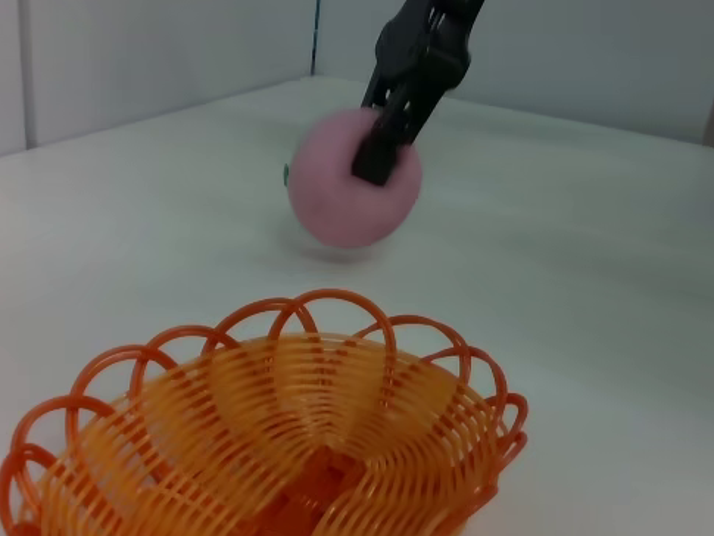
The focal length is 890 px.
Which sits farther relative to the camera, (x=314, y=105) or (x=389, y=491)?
(x=314, y=105)

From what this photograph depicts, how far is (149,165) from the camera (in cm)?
56.2

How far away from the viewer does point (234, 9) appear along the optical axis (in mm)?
710

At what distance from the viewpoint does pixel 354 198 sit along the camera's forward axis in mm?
423

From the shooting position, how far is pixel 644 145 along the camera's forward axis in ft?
2.398

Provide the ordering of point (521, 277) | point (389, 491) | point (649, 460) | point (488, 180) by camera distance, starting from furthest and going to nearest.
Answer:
point (488, 180), point (521, 277), point (649, 460), point (389, 491)

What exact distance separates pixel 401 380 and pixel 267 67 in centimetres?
52.2

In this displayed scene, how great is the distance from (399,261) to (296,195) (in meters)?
0.067

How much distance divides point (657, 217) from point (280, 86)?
373mm

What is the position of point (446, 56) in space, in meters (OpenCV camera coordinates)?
(0.038, -0.091, 0.390)

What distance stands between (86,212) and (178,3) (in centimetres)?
23.3

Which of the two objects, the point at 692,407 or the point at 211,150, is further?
the point at 211,150

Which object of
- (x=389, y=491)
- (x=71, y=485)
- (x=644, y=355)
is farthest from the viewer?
(x=644, y=355)

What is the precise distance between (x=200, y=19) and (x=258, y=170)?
0.165 m

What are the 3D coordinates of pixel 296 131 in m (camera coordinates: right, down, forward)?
(-0.045, -0.101, 0.670)

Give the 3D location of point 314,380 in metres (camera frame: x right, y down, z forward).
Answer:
(-0.015, 0.039, 0.305)

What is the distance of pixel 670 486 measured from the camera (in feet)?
0.992

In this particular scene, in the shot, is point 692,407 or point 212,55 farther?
point 212,55

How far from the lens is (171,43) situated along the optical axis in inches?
25.68

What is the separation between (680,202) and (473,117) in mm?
223

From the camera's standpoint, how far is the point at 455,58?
39.2 cm

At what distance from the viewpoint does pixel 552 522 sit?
0.278m

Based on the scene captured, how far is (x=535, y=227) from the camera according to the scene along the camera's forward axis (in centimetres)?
52.7
